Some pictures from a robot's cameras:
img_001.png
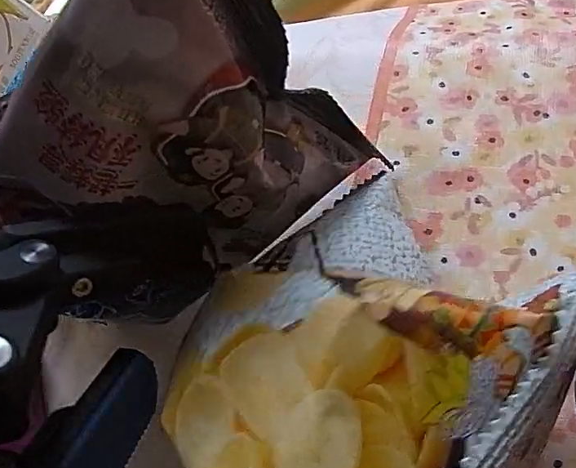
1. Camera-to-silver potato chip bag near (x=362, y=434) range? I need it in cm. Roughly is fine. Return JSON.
{"result_cm": 9}
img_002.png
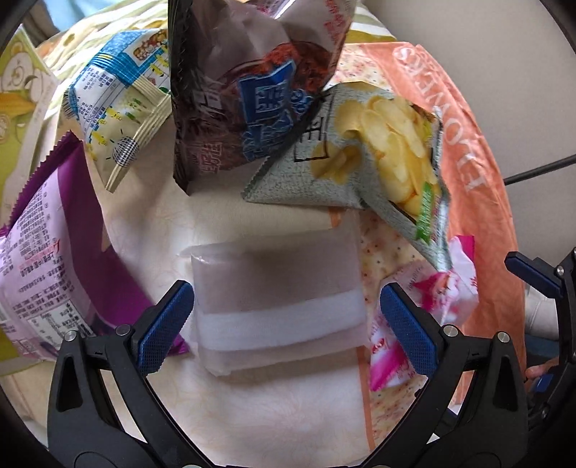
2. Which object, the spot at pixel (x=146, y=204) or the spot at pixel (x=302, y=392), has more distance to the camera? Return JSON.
{"result": "spot at pixel (x=146, y=204)"}
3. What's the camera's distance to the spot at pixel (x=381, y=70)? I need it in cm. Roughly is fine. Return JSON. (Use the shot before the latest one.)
{"result_cm": 19}
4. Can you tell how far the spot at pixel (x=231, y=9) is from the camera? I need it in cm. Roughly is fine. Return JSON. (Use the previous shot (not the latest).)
{"result_cm": 9}
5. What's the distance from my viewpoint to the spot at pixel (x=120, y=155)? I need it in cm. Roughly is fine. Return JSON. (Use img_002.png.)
{"result_cm": 10}
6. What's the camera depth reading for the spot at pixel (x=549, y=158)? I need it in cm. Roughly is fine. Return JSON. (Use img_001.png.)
{"result_cm": 15}
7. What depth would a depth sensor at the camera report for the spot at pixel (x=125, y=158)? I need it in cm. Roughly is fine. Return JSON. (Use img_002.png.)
{"result_cm": 10}
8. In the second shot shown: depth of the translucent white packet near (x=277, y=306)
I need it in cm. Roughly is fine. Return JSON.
{"result_cm": 12}
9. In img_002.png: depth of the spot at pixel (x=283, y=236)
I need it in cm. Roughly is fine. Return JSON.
{"result_cm": 14}
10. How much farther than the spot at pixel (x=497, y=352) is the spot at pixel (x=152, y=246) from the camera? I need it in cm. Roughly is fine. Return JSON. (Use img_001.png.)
{"result_cm": 3}
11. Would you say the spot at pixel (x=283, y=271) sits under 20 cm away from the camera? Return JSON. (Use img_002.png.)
{"result": true}
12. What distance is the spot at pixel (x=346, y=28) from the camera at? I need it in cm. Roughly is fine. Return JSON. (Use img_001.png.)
{"result_cm": 21}
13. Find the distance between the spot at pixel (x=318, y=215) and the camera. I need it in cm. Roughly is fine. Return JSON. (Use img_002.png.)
{"result_cm": 15}
